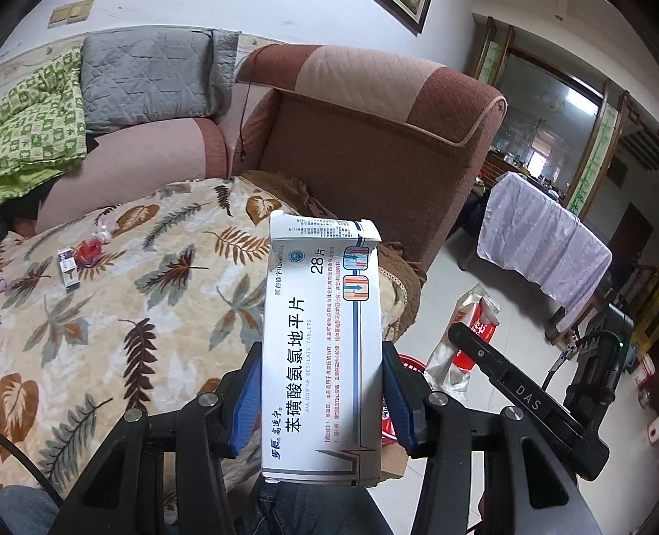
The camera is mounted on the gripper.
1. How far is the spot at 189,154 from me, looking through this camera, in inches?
28.5 in
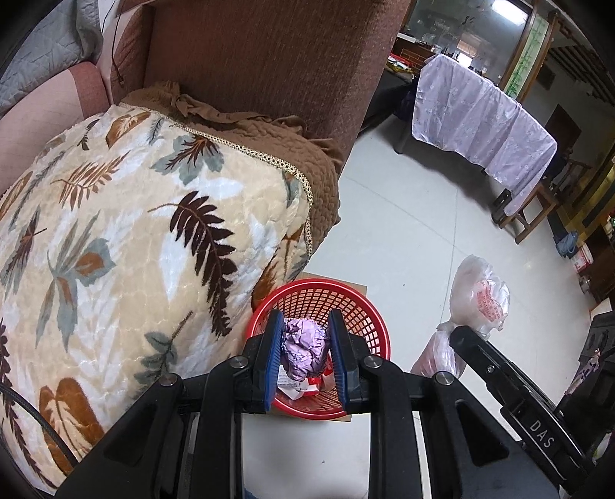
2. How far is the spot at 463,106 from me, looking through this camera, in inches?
36.5 in
